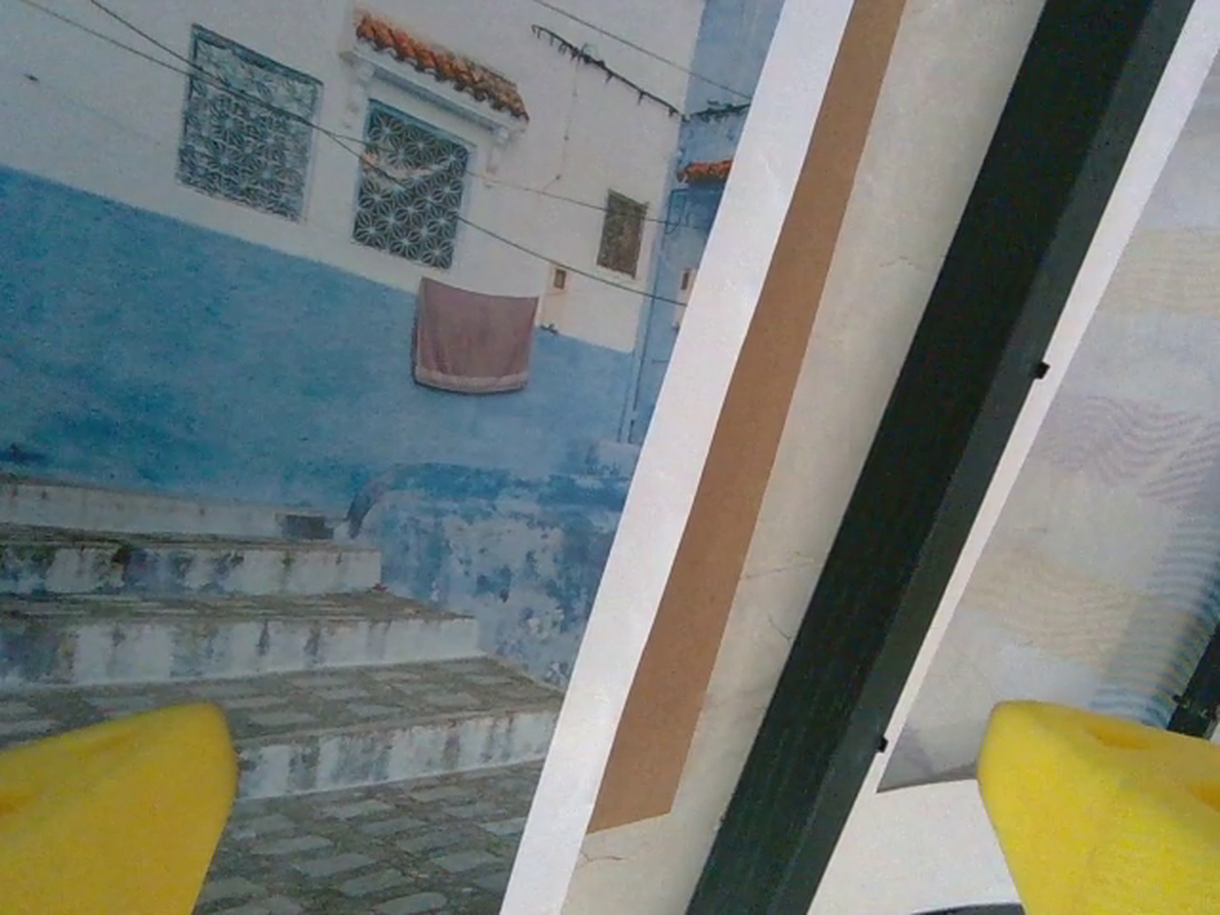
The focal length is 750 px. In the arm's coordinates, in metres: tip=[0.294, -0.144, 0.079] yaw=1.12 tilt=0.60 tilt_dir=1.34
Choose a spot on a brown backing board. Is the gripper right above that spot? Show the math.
Brown backing board: pixel (763, 496)
Where the gripper would land: (425, 564)
Gap right in the picture: about 0.088 m
Gap up in the picture: about -0.007 m (as if seen from straight overhead; perspective puts the point's pixel above the landing spot)
Picture right, in the arm's axes = (cos(yaw), sin(yaw)) = (cos(1.12), sin(1.12)) = (0.436, 0.900)
Picture up, in the arm's axes = (-sin(yaw), cos(yaw)) = (-0.900, 0.436)
Move = gap right * picture right + gap up * picture up = 0.088 * (0.436, 0.900) + (-0.007) * (-0.900, 0.436) = (0.045, 0.076) m
New position = tip + move = (0.294, -0.144) + (0.045, 0.076) = (0.339, -0.068) m
Length of the move = sqrt(0.045^2 + 0.076^2) = 0.088 m
Lined up (within 0.02 m)? 0.088 >= 0.02, so no
